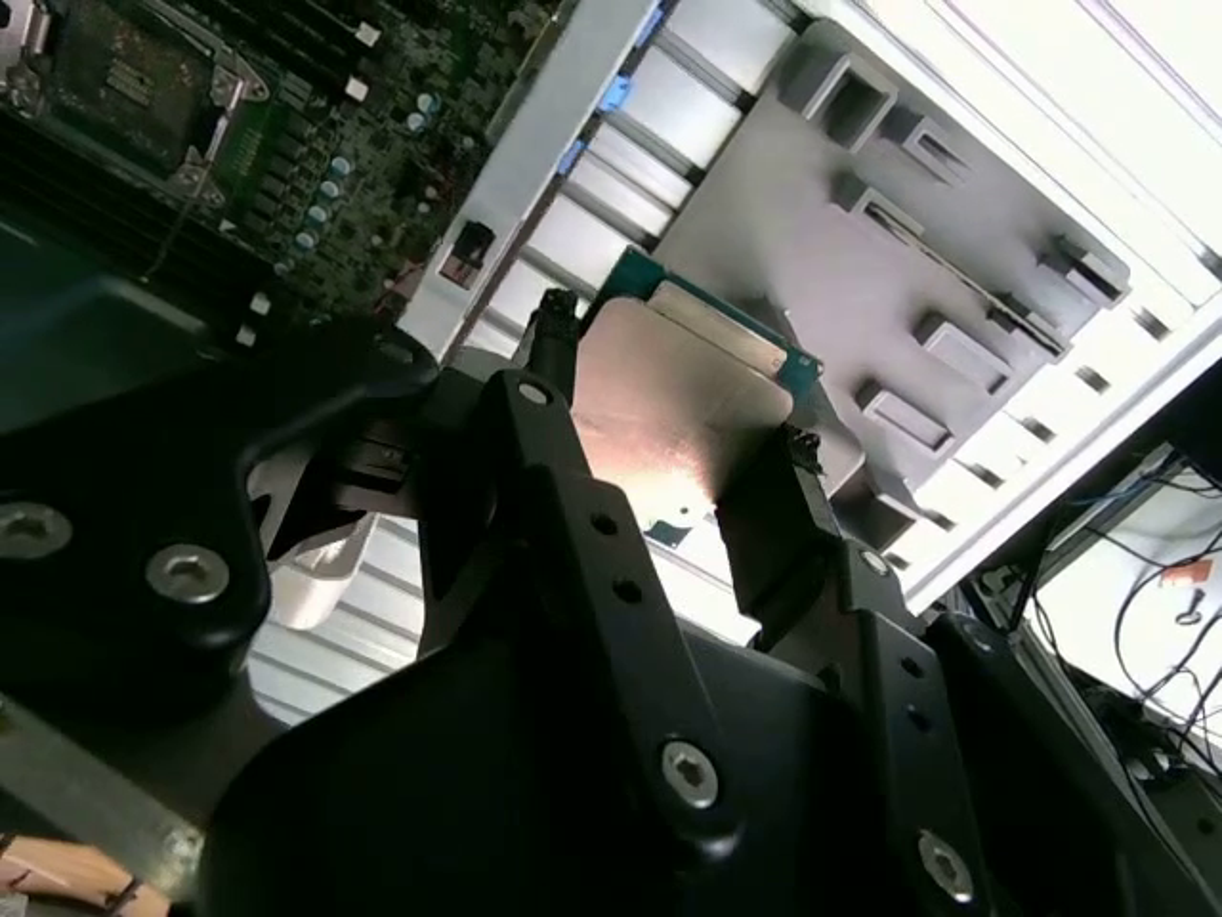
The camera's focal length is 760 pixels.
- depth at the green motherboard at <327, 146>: 342 millimetres
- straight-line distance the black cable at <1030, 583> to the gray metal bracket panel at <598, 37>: 1285 millimetres
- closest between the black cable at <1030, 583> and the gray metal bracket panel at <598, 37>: The gray metal bracket panel
